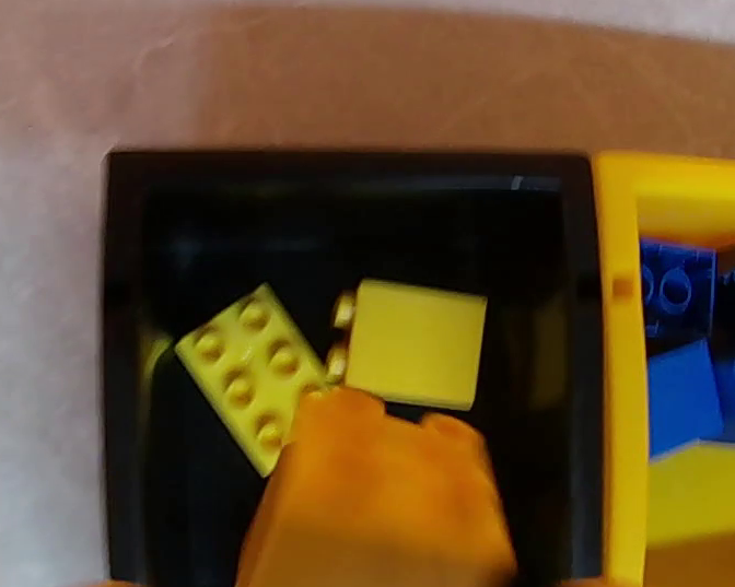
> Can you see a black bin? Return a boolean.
True
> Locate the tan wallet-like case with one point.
Not in frame.
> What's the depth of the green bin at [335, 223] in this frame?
Not found.
